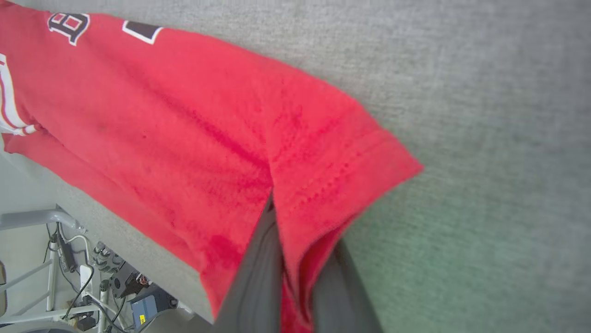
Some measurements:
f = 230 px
From the camera's point of view, which is nearer: the surface at 70,286 or the surface at 129,146? Tell me briefly.
Answer: The surface at 129,146 is nearer the lens.
From the camera's point of view, which is nearer: the surface at 137,126 or the surface at 433,152? Tell me briefly.
Answer: The surface at 433,152 is nearer the lens.
From the camera's point of view, which is nearer: the surface at 404,135 or the surface at 128,163? Tell me briefly.
Answer: The surface at 404,135 is nearer the lens.
Depth reading at the surface at 159,252? Tell me briefly.
Answer: Somewhere near 6.4 inches.
